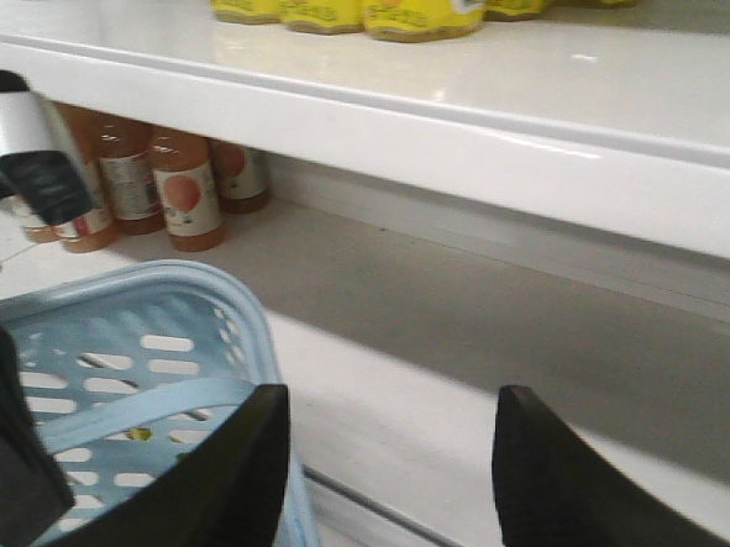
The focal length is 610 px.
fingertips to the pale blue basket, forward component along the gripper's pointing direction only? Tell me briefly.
182 mm forward.
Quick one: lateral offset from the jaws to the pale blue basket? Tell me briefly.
Estimate: 148 mm left.
